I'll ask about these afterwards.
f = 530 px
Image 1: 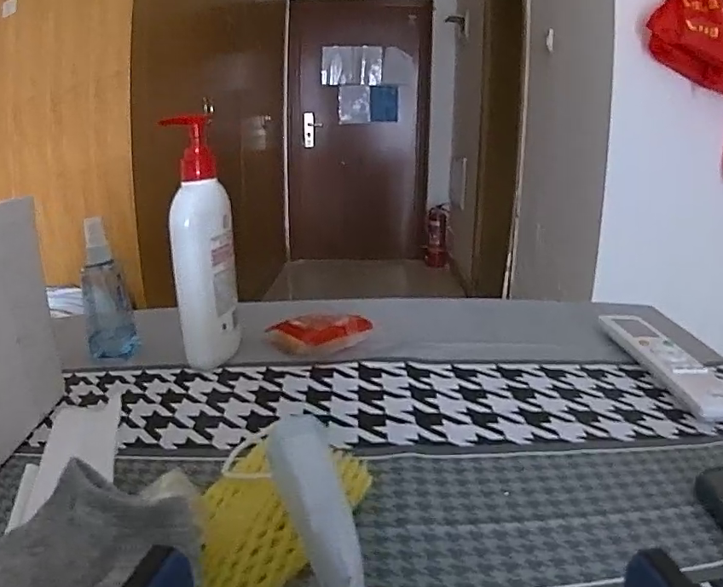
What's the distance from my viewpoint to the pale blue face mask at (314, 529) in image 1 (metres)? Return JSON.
{"estimate_m": 0.16}
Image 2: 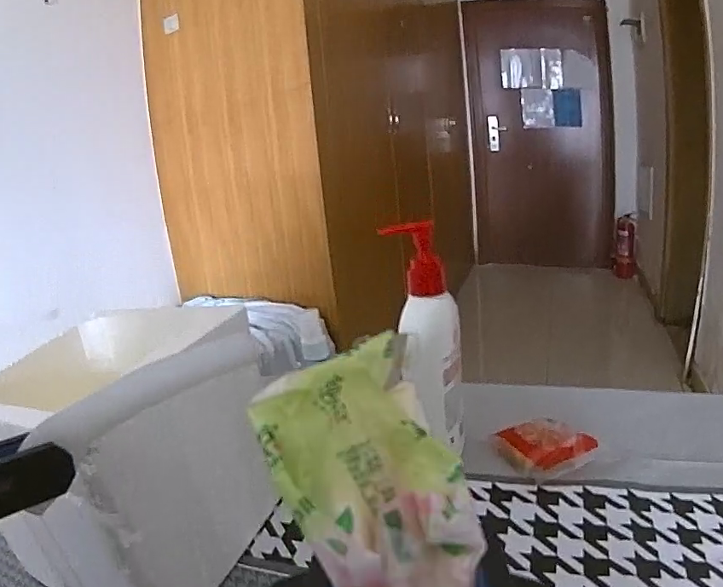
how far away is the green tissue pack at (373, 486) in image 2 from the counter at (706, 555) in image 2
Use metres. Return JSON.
{"estimate_m": 0.31}
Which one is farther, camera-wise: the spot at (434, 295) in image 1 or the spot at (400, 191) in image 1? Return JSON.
{"estimate": "spot at (400, 191) in image 1"}
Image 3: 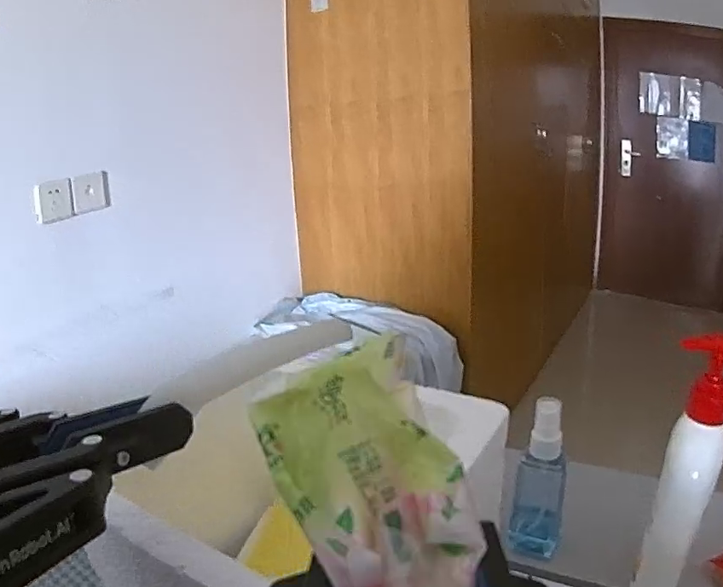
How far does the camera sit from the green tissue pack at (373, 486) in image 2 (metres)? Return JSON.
{"estimate_m": 0.10}
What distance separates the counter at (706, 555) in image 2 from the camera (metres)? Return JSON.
{"estimate_m": 0.26}
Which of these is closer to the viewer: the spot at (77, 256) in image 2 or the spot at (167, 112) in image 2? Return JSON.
{"estimate": "spot at (77, 256) in image 2"}
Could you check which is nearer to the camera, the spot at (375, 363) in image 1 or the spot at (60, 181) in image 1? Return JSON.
{"estimate": "spot at (375, 363) in image 1"}
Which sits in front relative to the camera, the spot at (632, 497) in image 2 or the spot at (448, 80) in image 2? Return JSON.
{"estimate": "spot at (632, 497) in image 2"}
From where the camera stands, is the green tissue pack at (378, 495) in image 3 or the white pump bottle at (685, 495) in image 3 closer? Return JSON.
{"estimate": "green tissue pack"}
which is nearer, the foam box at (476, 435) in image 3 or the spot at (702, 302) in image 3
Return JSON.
{"estimate": "foam box at (476, 435) in image 3"}
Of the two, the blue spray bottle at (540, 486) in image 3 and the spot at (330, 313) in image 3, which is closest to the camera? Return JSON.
{"estimate": "blue spray bottle at (540, 486) in image 3"}
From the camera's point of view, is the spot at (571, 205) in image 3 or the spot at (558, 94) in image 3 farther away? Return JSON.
{"estimate": "spot at (571, 205) in image 3"}
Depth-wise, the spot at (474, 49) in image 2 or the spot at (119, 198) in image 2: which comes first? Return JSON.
{"estimate": "spot at (119, 198) in image 2"}
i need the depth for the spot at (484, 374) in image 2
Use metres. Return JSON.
{"estimate_m": 2.19}
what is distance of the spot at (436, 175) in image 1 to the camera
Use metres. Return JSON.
{"estimate_m": 3.84}
